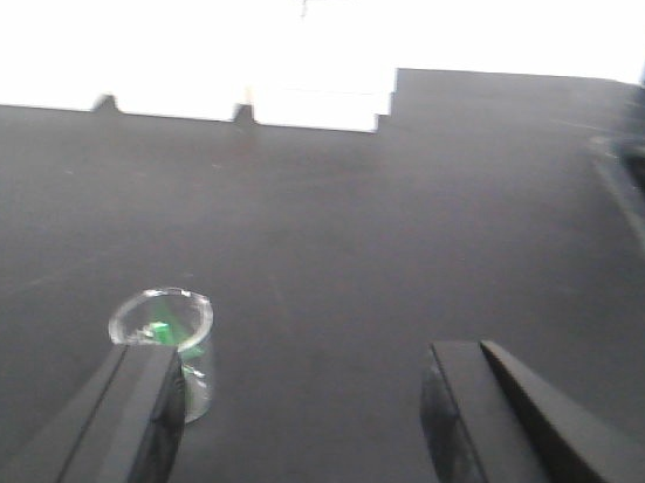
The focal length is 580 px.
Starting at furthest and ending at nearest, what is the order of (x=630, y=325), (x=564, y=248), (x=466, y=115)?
(x=466, y=115) > (x=564, y=248) > (x=630, y=325)

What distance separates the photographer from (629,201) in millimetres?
515

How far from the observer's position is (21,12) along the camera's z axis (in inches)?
26.98

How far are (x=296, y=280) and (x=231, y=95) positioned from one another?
282 millimetres

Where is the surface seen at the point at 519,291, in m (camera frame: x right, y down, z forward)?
(0.138, 0.035, 0.415)

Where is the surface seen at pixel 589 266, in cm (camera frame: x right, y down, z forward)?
(19.8, 1.8, 44.0)

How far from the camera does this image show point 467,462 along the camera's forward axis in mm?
88

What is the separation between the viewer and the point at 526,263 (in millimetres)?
441

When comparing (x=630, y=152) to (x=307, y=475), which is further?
(x=630, y=152)

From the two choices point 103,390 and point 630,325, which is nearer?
point 103,390

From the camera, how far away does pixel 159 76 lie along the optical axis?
59.6 cm

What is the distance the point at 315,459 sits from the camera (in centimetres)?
30.3

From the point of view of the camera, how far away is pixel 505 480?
0.081 metres

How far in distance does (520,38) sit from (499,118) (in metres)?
0.166

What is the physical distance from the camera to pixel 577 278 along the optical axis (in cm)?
42.7

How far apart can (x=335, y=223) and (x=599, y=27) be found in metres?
0.485

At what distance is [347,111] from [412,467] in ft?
1.288

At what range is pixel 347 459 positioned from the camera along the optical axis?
304 mm

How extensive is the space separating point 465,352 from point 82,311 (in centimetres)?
33.6

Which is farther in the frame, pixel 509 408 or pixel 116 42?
pixel 116 42

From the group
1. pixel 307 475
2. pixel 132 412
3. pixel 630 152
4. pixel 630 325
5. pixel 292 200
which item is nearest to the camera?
pixel 132 412

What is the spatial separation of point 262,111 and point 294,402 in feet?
1.220

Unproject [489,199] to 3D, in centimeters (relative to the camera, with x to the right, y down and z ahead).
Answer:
(14.7, -3.7, 51.3)
